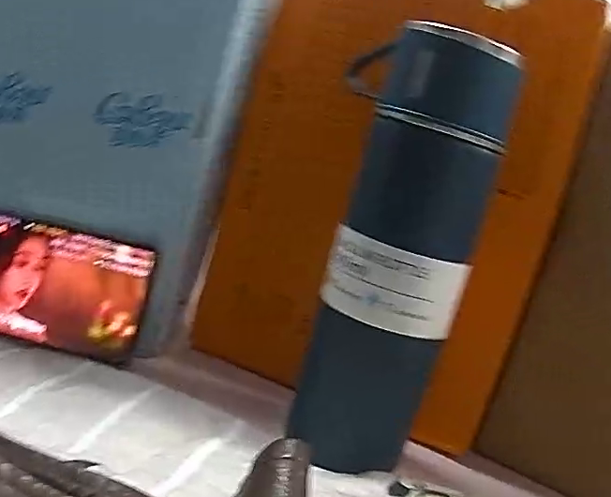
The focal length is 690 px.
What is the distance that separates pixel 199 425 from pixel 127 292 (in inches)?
3.99

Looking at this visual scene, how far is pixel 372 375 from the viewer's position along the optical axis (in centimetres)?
33.2

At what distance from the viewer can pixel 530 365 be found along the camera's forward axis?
14.83 inches

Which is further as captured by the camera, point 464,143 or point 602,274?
point 602,274

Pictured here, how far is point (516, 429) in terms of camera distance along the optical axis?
0.38 m

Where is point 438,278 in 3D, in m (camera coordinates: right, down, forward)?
(0.062, 0.013, 0.325)

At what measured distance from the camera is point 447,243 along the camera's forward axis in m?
0.32

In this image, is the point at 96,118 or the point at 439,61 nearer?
the point at 439,61

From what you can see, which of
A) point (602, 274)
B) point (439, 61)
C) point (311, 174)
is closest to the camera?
point (439, 61)

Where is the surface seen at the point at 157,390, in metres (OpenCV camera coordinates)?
(-0.080, 0.076, 0.368)

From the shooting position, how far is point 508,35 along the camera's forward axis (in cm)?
35.8

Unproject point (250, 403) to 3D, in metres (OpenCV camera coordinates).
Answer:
(-0.031, 0.087, 0.387)

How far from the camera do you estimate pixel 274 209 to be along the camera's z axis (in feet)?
1.38

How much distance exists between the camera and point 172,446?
12.16 inches

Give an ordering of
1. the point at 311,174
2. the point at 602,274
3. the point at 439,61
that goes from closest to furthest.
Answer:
the point at 439,61 → the point at 602,274 → the point at 311,174

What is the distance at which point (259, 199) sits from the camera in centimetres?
42.4

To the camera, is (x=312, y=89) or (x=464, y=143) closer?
(x=464, y=143)

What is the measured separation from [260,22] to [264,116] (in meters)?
0.06

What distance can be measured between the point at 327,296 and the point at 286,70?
145 millimetres

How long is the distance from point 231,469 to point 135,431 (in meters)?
0.05

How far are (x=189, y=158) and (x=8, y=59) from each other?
13.3cm

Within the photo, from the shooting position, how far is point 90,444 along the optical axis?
28.9 cm

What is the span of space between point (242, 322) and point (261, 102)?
13.5cm
